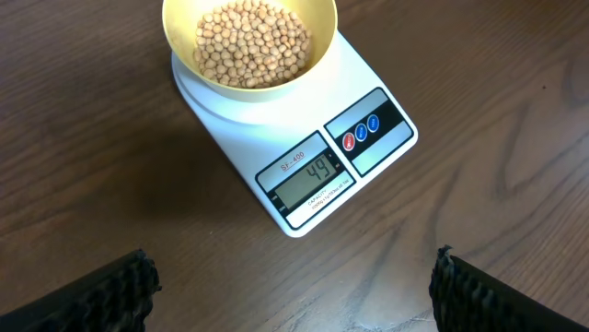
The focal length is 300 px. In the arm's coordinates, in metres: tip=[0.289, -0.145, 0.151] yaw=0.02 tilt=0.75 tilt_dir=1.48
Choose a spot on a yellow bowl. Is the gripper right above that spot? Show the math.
Yellow bowl: pixel (314, 18)
Spot straight below the gripper: (276, 261)
Gap right in the image ~ 0.021 m
Gap up in the image ~ 0.180 m
Image right, in the arm's axes = (cos(yaw), sin(yaw)) = (cos(0.02), sin(0.02)) = (1.000, 0.020)
Image up, in the arm's axes = (-sin(yaw), cos(yaw)) = (-0.020, 1.000)
Move = gap right * image right + gap up * image up = 0.021 * (1.000, 0.020) + 0.180 * (-0.020, 1.000) = (0.017, 0.180) m
Goal = tip + move = (0.289, -0.145) + (0.017, 0.180) = (0.306, 0.035) m
Distance to move = sqrt(0.017**2 + 0.180**2) = 0.181 m
Lined up (within 0.02 m)? 0.181 >= 0.02, so no
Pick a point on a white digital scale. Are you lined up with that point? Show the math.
White digital scale: pixel (309, 143)
Spot straight below the gripper: (276, 261)
Gap right in the image ~ 0.024 m
Gap up in the image ~ 0.095 m
Image right, in the arm's axes = (cos(yaw), sin(yaw)) = (cos(0.02), sin(0.02)) = (1.000, 0.020)
Image up, in the arm's axes = (-sin(yaw), cos(yaw)) = (-0.020, 1.000)
Move = gap right * image right + gap up * image up = 0.024 * (1.000, 0.020) + 0.095 * (-0.020, 1.000) = (0.022, 0.095) m
Goal = tip + move = (0.289, -0.145) + (0.022, 0.095) = (0.311, -0.050) m
Distance to move = sqrt(0.022**2 + 0.095**2) = 0.098 m
Lined up (within 0.02 m)? 0.098 >= 0.02, so no
